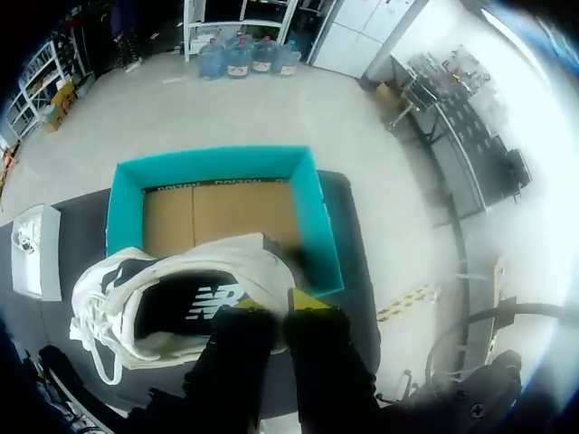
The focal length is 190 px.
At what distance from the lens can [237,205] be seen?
1.489ft

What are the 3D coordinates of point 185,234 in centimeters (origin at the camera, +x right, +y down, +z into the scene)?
(-22.8, 3.6, 40.5)

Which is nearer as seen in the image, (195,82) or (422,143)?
(195,82)

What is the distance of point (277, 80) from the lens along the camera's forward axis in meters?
1.742

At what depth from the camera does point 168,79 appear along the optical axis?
1.444 metres

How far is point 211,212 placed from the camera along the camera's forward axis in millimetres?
435

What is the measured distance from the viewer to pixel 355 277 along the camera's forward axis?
478 mm

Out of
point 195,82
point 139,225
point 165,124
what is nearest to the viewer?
point 139,225

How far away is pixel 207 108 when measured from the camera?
1.425m

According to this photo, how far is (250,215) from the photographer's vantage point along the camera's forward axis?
0.455 m

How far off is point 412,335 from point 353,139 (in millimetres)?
2032

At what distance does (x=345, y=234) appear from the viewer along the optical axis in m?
0.507

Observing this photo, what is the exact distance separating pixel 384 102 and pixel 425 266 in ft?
7.139

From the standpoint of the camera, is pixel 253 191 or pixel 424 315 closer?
pixel 253 191

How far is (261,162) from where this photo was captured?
38.6cm

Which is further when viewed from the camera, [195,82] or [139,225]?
[195,82]

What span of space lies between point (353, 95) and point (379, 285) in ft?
7.380

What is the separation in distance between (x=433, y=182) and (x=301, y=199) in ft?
8.218

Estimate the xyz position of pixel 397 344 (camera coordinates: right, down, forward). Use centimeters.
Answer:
(101.8, 111.8, 120.6)

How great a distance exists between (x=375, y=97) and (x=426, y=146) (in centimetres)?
103.9

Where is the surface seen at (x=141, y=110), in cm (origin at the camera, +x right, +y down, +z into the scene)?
(-140.8, -107.4, 126.8)

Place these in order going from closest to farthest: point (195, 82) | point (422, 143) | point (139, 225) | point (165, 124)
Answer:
point (139, 225)
point (165, 124)
point (195, 82)
point (422, 143)

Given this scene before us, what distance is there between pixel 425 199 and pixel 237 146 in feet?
7.439
